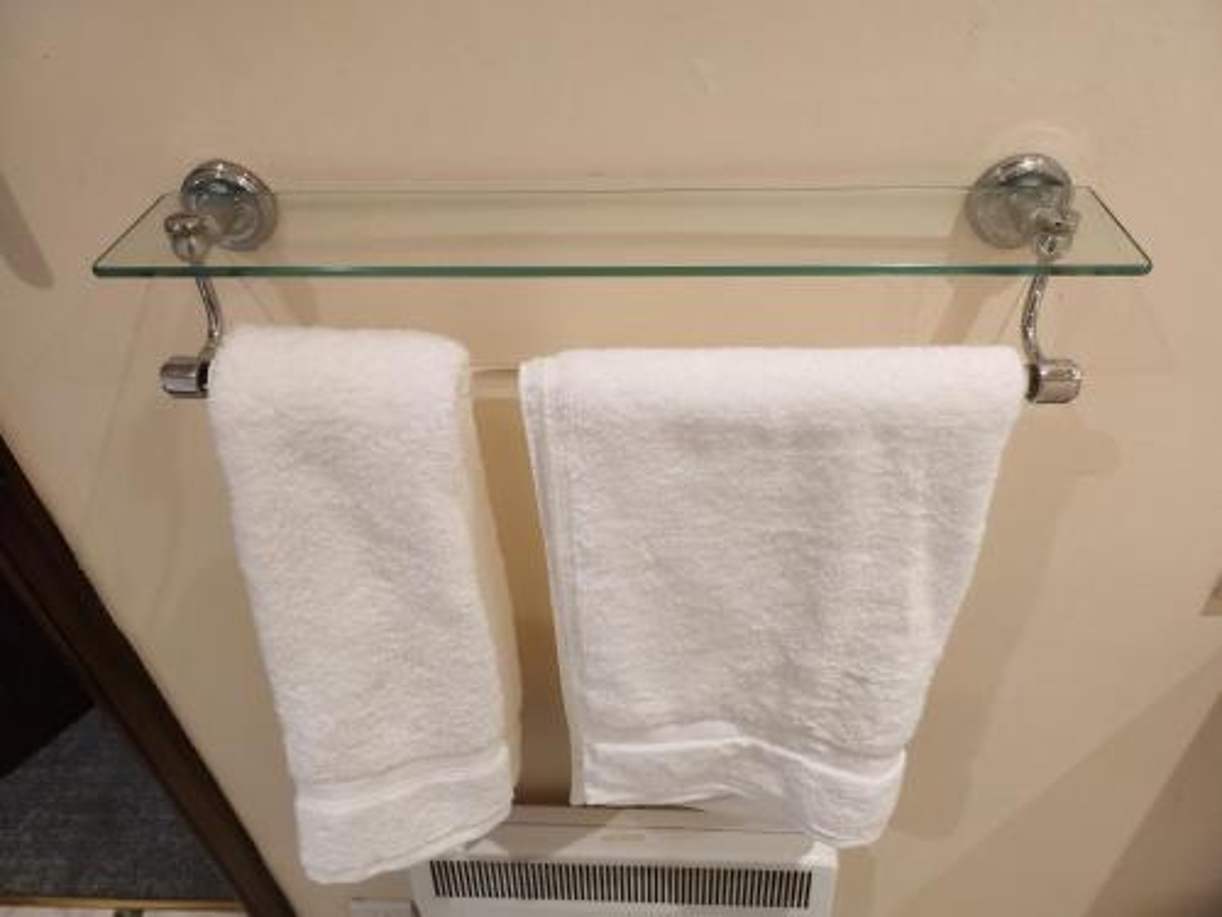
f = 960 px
Compute the real length of the glass shelf near (x=614, y=238). (Unit: m) Leave out the unit. 0.622
Depth reading at the bath towel near (x=370, y=588)? (Unit: m) Leave out the unit. 0.606
